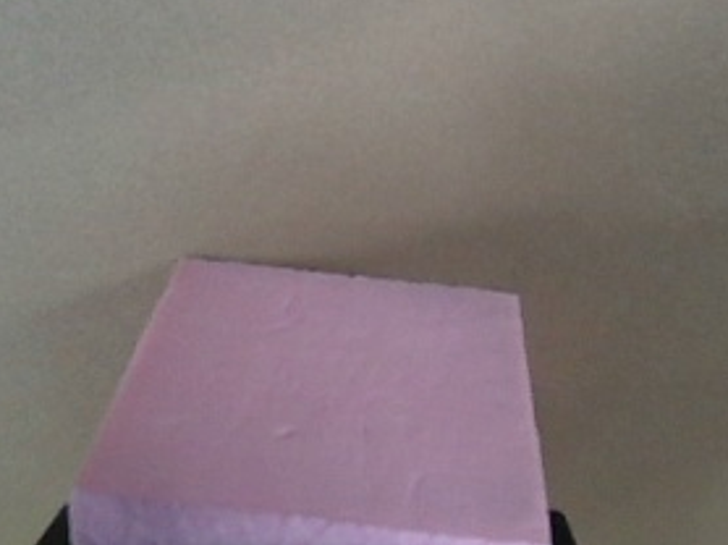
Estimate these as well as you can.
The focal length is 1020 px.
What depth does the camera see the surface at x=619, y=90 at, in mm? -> 158 millimeters.
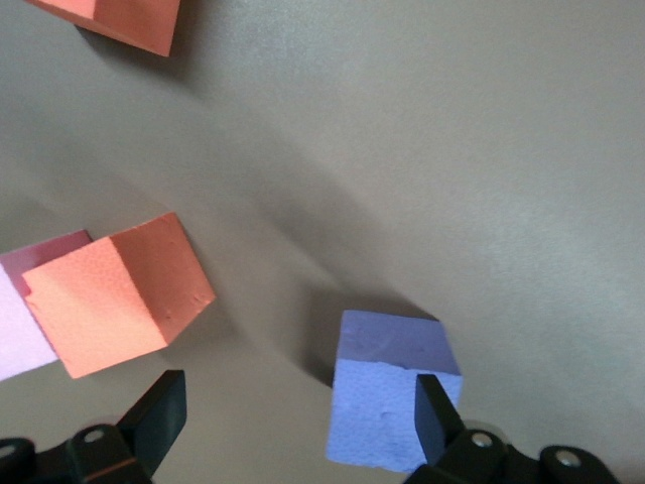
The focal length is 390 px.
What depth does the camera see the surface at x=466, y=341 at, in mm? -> 235 millimeters.
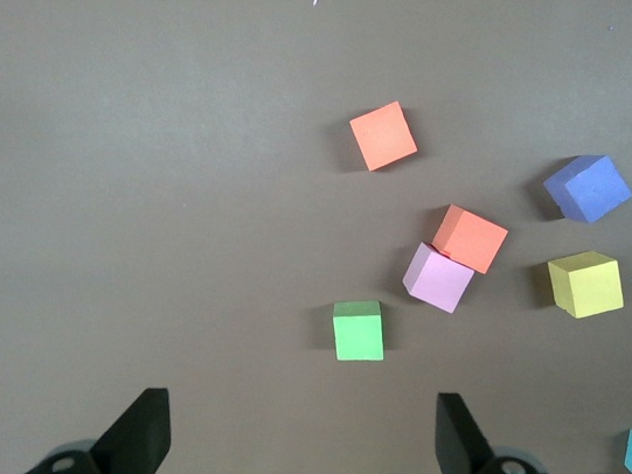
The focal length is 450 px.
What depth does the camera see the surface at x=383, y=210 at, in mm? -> 599 millimeters.
